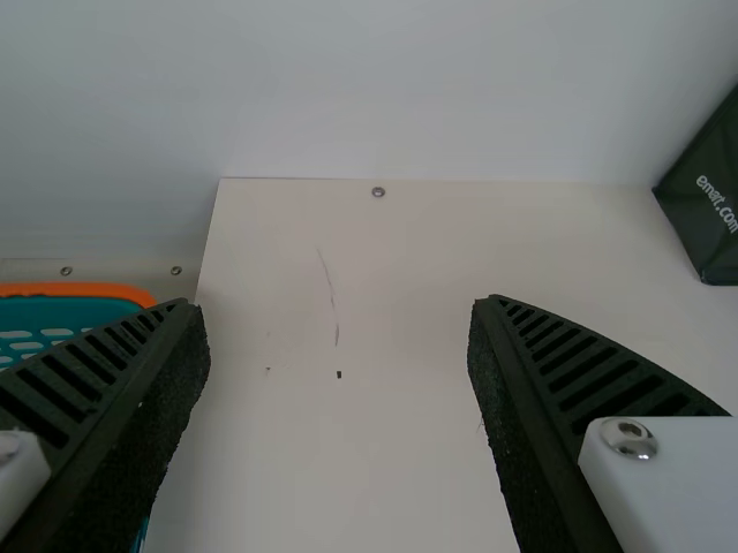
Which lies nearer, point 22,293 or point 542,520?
point 542,520

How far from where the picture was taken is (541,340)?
0.098 meters

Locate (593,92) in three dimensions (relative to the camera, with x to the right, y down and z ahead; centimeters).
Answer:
(20.5, -16.2, 40.8)

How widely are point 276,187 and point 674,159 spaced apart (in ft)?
1.389

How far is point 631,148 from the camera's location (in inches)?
18.20

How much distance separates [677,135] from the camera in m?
0.450

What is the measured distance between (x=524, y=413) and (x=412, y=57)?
360mm

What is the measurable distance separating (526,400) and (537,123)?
0.412 m

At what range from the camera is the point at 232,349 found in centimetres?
37.2

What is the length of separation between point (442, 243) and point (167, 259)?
0.366 m

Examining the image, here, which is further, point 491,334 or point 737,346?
point 737,346

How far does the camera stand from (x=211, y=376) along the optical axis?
1.175 ft

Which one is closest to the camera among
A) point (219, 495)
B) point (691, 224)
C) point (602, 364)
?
point (602, 364)

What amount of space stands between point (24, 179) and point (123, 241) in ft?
0.396

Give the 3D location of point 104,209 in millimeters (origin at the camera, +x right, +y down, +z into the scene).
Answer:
(-303, -69, 511)

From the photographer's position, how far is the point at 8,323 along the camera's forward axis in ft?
1.192

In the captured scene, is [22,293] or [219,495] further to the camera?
[22,293]

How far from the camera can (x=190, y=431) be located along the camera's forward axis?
333 millimetres

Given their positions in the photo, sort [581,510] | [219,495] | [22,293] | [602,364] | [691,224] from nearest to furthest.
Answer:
[581,510]
[602,364]
[219,495]
[22,293]
[691,224]

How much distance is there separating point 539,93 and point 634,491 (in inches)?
16.40

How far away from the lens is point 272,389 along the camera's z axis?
1.166 feet

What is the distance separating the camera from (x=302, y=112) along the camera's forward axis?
1.369ft

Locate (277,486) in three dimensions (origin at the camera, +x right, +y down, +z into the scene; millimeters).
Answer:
(-65, 154, 317)
